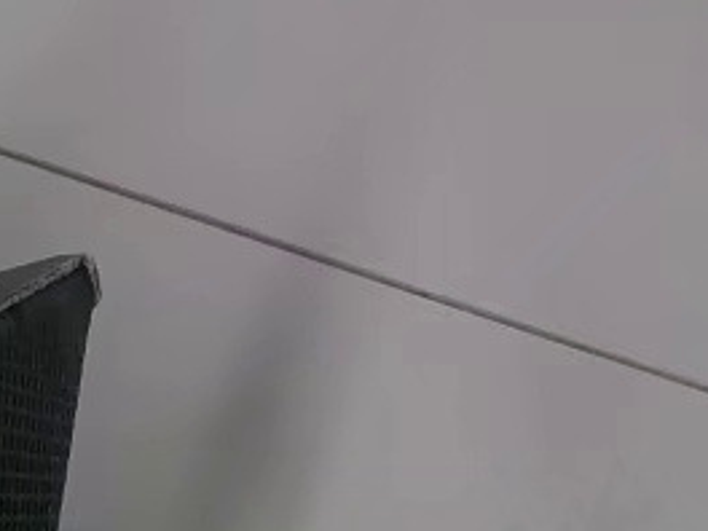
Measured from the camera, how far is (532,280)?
259 millimetres

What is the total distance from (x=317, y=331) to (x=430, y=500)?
44mm

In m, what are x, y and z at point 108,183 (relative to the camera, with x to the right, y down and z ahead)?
(-0.056, -0.019, 0.240)

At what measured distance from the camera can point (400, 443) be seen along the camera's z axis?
219 mm

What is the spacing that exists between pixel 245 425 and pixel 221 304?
0.029 m

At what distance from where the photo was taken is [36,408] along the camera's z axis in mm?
84

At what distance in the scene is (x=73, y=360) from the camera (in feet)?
0.313

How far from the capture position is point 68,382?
0.306ft

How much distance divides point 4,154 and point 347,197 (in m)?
0.081

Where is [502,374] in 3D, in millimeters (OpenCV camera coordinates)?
(33, 24, 239)

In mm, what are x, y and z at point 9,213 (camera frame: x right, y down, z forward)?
(-75, -11, 226)

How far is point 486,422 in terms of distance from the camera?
22.9cm

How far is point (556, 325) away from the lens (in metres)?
0.252

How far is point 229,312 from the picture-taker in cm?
22.7

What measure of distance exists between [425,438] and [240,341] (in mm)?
43

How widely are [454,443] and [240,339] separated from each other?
50 millimetres

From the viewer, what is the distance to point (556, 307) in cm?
25.6
